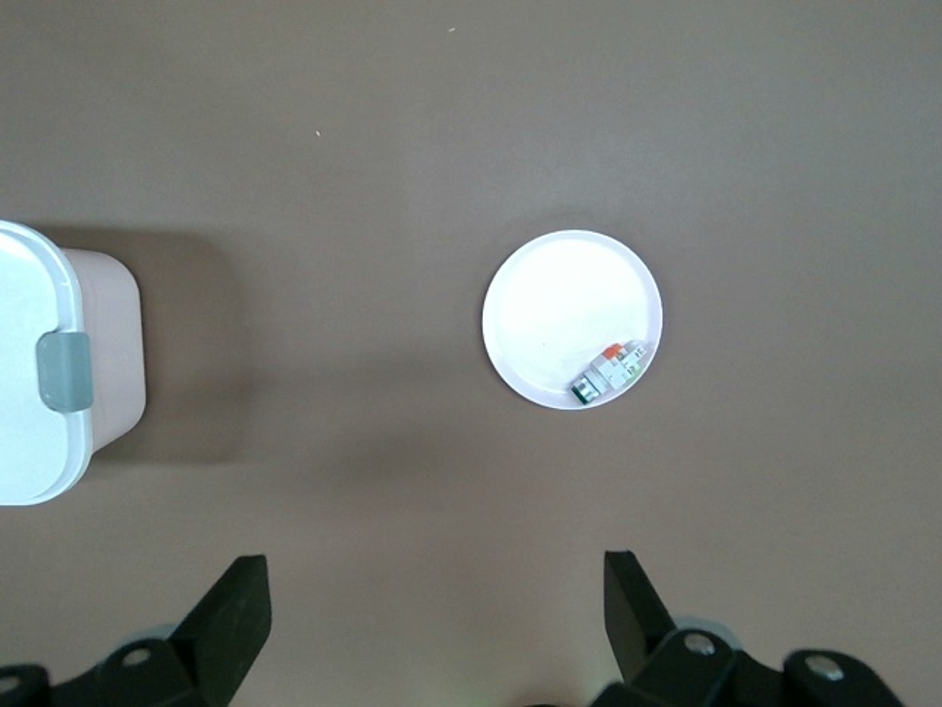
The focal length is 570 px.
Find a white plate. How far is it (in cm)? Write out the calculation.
Location: (574, 293)
Edge pixels: (483, 319), (661, 319)
Size in pixels = 661 - 483 = 178 px
True size ≈ 18.5 cm
Distance = focal length * true size / size in pixels = 570 * 18.5 / 178 = 59.2 cm
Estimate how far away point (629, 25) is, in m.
0.557
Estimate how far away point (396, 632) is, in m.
0.659
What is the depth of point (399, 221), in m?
0.588
